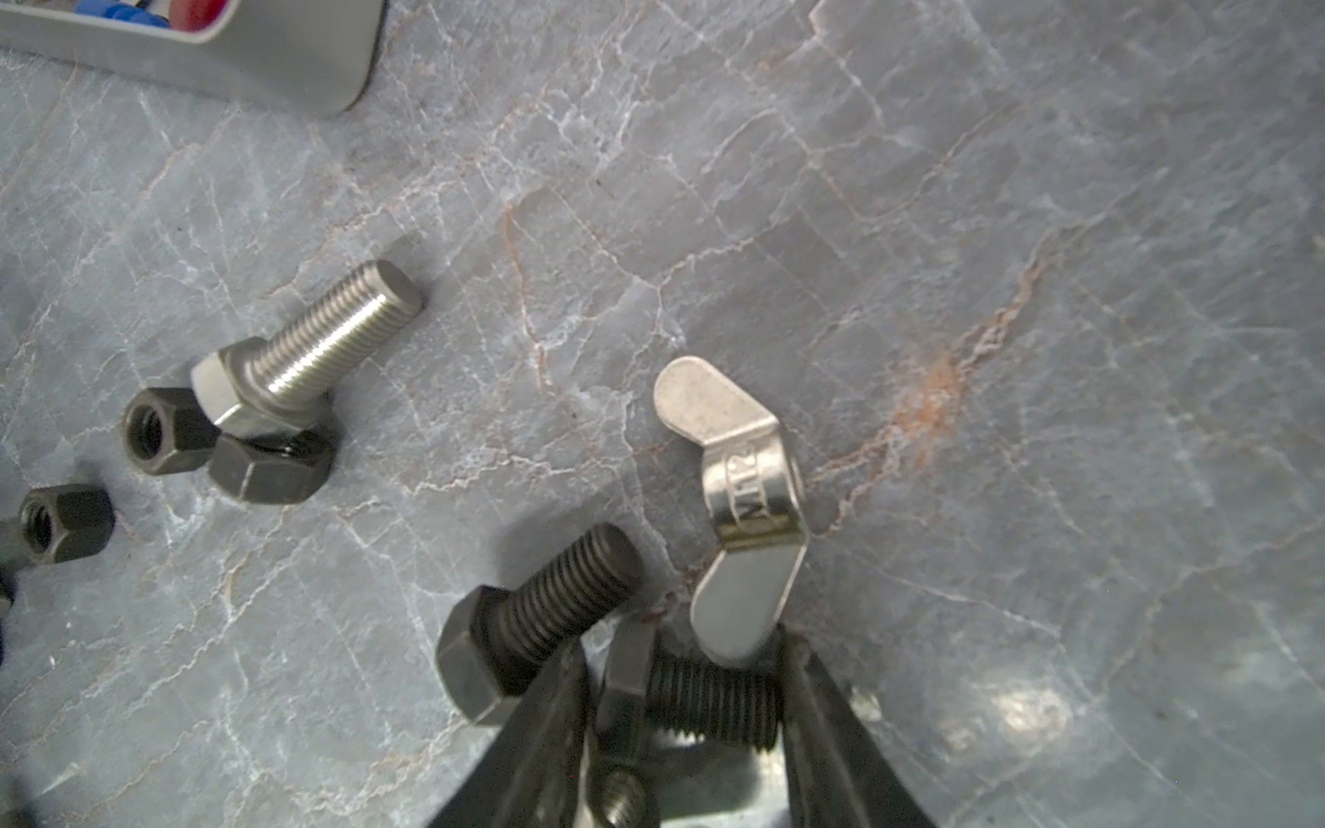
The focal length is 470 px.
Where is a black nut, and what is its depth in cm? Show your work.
Position in the image: (168, 429)
Opposite edges: (170, 388), (170, 473)
Apparent size = 473 - 388 = 85 px
True size: about 2.2 cm
Distance = focal length * true size / apparent size = 470 * 2.2 / 85 = 12.2 cm
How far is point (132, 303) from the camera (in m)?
0.148
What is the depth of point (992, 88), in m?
0.087
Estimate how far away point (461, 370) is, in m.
0.117
